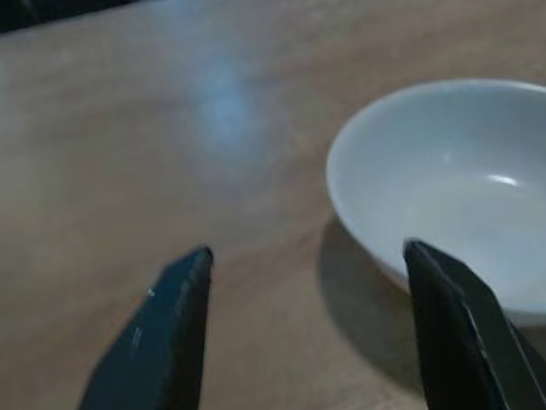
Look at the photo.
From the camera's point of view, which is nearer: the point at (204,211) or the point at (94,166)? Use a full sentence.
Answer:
When the point at (204,211) and the point at (94,166) are compared by distance to the camera, the closer is the point at (204,211).
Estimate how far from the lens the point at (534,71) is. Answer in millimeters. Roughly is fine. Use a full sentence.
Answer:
The z-distance from the camera to the point at (534,71) is 350 mm.
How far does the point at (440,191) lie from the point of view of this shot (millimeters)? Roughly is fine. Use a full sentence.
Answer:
Measured from the camera, the point at (440,191) is 263 mm away.
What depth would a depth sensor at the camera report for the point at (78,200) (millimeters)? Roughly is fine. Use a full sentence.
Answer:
The distance from the camera to the point at (78,200) is 302 mm.
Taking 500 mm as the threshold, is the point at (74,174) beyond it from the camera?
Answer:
No.
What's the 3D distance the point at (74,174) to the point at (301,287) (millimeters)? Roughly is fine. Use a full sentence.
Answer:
The vector from the point at (74,174) to the point at (301,287) has a length of 175 mm.
